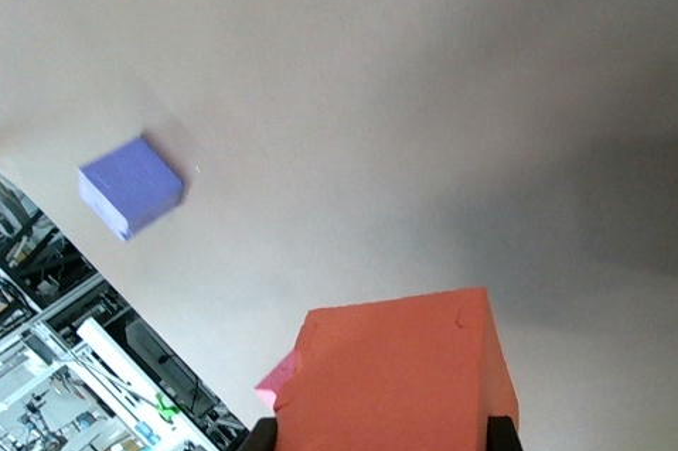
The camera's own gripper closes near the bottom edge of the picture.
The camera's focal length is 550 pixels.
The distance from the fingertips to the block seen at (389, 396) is 1 inch.
